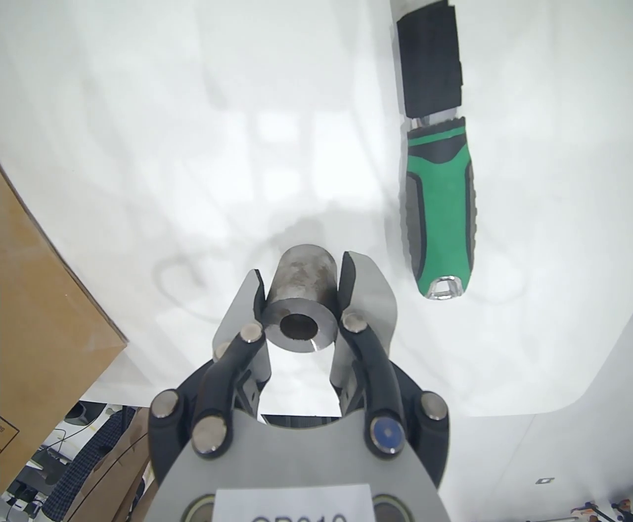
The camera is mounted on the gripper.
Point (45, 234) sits 0.181 meters from the camera.
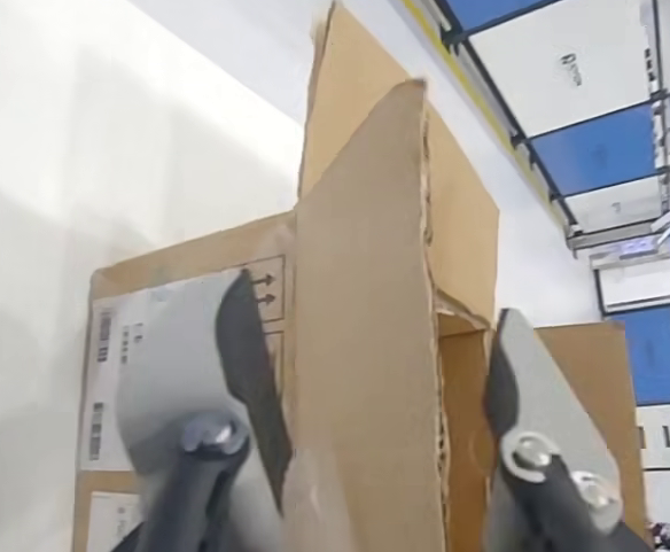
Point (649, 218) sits 5.573 meters from the camera.
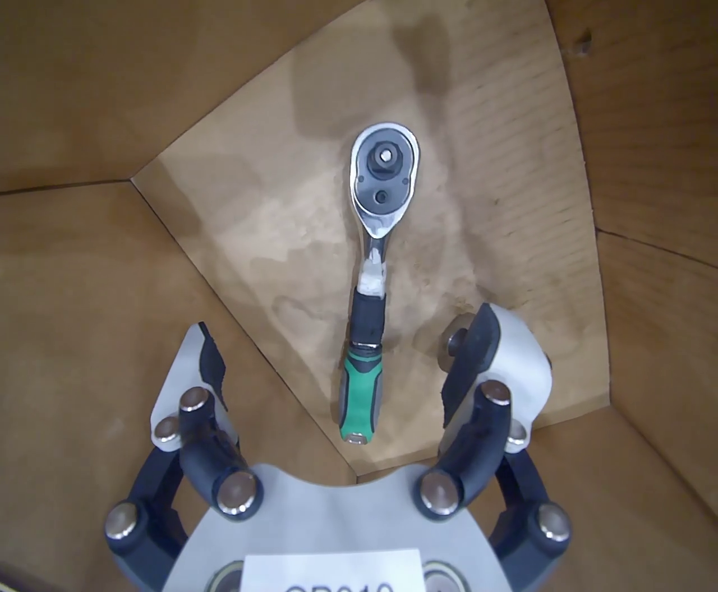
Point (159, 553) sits 0.060 meters from the camera.
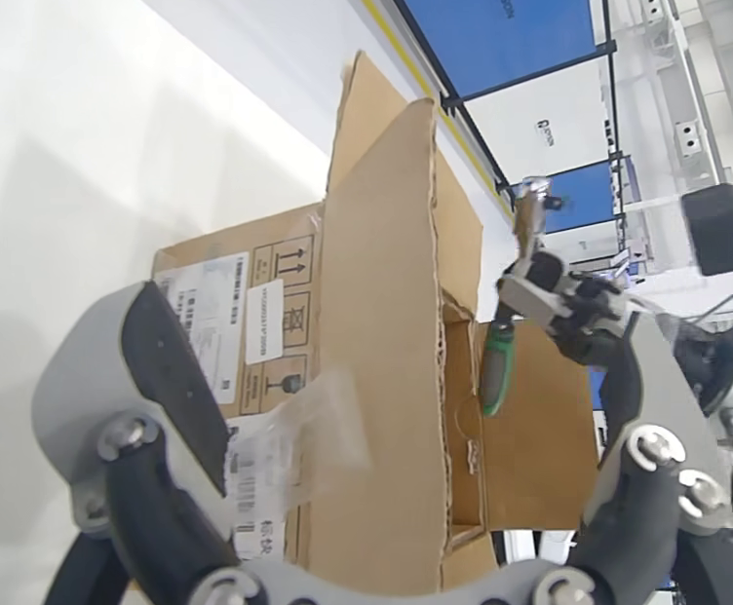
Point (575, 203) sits 4.485 meters from the camera.
